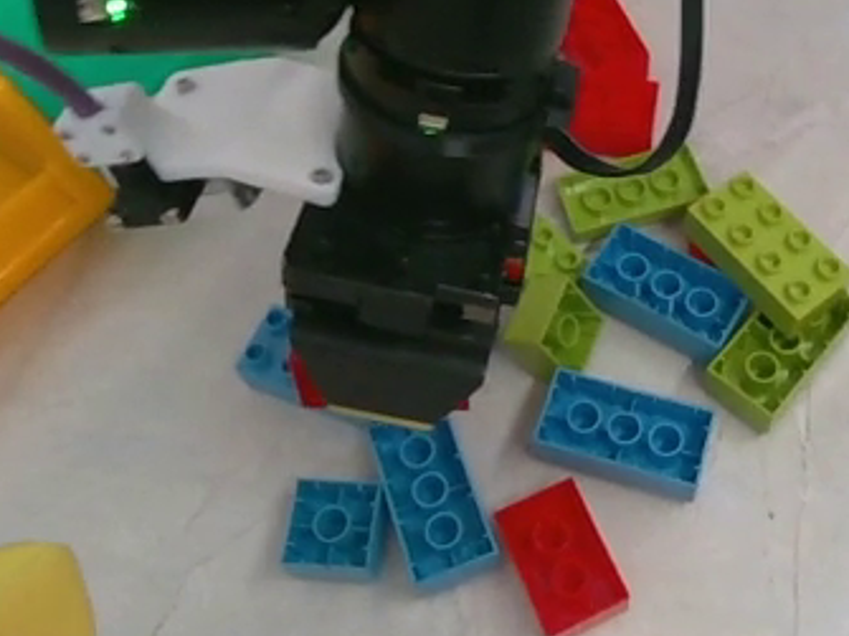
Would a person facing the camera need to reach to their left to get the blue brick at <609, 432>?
yes

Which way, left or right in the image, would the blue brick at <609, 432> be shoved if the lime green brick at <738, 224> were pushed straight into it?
left

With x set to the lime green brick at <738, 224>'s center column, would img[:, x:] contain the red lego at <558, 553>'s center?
no

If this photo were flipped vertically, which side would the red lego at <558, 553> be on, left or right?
right

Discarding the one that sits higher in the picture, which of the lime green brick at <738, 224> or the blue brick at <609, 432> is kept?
the blue brick

